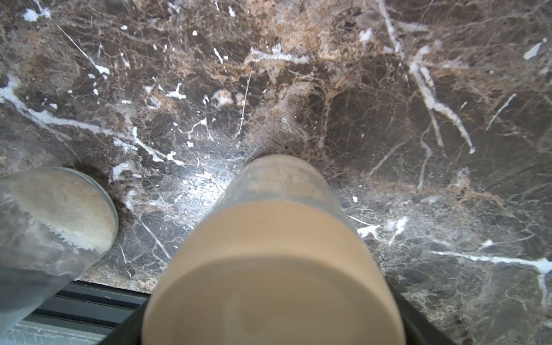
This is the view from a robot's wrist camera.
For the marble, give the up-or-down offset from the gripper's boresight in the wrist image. 7.1 cm up
